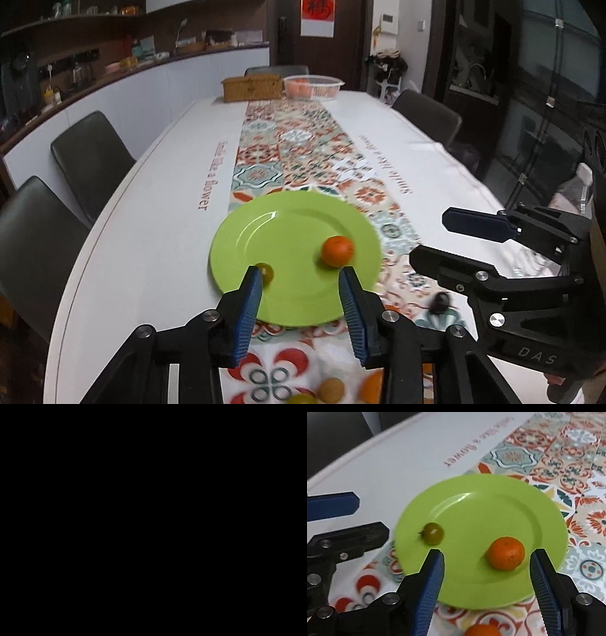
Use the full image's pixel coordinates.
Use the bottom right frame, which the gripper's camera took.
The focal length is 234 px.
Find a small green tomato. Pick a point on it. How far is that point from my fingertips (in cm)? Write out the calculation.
Where the fingertips would meet: pixel (489, 555), depth ~ 12.9 cm
Small green tomato: pixel (433, 532), depth ~ 27.7 cm
Forward = object depth - fingertip depth = 27.7 - 12.9 = 14.8 cm
Right of the fingertips ~ -6.7 cm
Down from the fingertips ~ 1.4 cm
Total distance = sqrt(forward**2 + right**2 + down**2) = sqrt(14.8**2 + (-6.7)**2 + 1.4**2) = 16.3 cm
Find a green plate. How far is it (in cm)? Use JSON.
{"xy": [483, 504], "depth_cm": 34.4}
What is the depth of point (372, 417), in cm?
97.4
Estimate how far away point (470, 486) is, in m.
0.36
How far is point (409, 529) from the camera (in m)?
0.29
